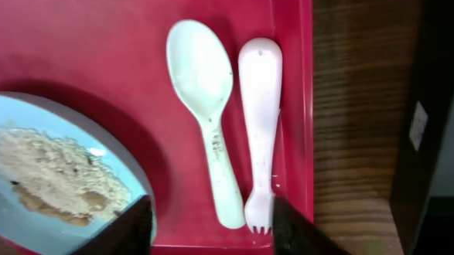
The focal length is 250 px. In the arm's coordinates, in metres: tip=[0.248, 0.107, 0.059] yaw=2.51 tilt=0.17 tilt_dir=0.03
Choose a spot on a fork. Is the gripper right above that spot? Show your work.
Fork: pixel (259, 57)
Going straight down, the gripper lands at: (227, 113)
Error right in the image ≈ 0.015 m
Error up in the image ≈ 0.040 m
Image right, in the arm's axes = (cos(yaw), sin(yaw)) = (cos(2.51), sin(2.51)) = (-0.807, 0.590)
Image up, in the arm's axes = (-sin(yaw), cos(yaw)) = (-0.590, -0.807)
Move = error right · image right + error up · image up = 0.015 · (-0.807, 0.590) + 0.040 · (-0.590, -0.807) = (-0.036, -0.023) m
Goal = tip + move = (0.248, 0.107) + (-0.036, -0.023) = (0.212, 0.084) m
Distance to move = √((-0.036)² + (-0.023)²) = 0.043 m
Lined up (within 0.02 m)? 0.043 ≥ 0.02, so no
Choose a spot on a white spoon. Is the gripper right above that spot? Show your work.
White spoon: pixel (199, 66)
Going straight down, the gripper lands at: (227, 113)
Error right in the image ≈ -0.015 m
Error up in the image ≈ 0.034 m
Image right, in the arm's axes = (cos(yaw), sin(yaw)) = (cos(2.51), sin(2.51)) = (-0.807, 0.590)
Image up, in the arm's axes = (-sin(yaw), cos(yaw)) = (-0.590, -0.807)
Move = error right · image right + error up · image up = -0.015 · (-0.807, 0.590) + 0.034 · (-0.590, -0.807) = (-0.008, -0.036) m
Goal = tip + move = (0.248, 0.107) + (-0.008, -0.036) = (0.240, 0.071) m
Distance to move = √((-0.008)² + (-0.036)²) = 0.037 m
Lined up (within 0.02 m)? 0.037 ≥ 0.02, so no
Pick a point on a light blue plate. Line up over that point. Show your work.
Light blue plate: pixel (36, 231)
Going straight down, the gripper lands at: (227, 113)
Error right in the image ≈ -0.186 m
Error up in the image ≈ -0.151 m
Image right, in the arm's axes = (cos(yaw), sin(yaw)) = (cos(2.51), sin(2.51)) = (-0.807, 0.590)
Image up, in the arm's axes = (-sin(yaw), cos(yaw)) = (-0.590, -0.807)
Move = error right · image right + error up · image up = -0.186 · (-0.807, 0.590) + (-0.151) · (-0.590, -0.807) = (0.239, 0.012) m
Goal = tip + move = (0.248, 0.107) + (0.239, 0.012) = (0.487, 0.119) m
Distance to move = √(0.239² + 0.012²) = 0.239 m
Lined up to begin with (within 0.02 m)? 0.239 ≥ 0.02, so no
